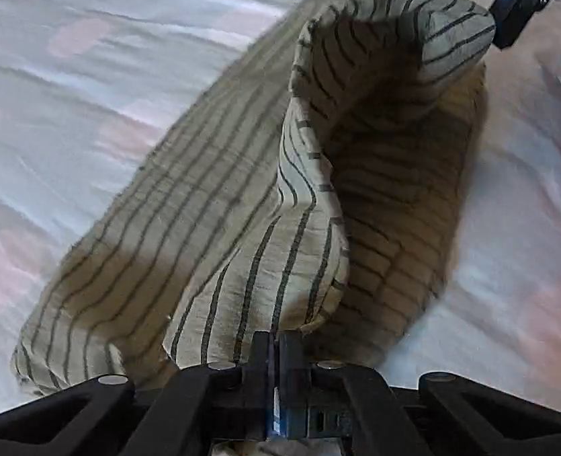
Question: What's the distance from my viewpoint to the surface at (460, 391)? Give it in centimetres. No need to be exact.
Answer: 9 centimetres

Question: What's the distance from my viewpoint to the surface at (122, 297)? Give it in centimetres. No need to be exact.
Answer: 24 centimetres

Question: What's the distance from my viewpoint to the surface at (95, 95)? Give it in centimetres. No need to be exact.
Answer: 39 centimetres

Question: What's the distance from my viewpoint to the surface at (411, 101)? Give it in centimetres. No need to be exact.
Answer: 27 centimetres

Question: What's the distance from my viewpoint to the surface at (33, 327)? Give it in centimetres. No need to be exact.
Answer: 23 centimetres

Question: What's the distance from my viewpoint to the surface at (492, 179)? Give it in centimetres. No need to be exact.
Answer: 30 centimetres

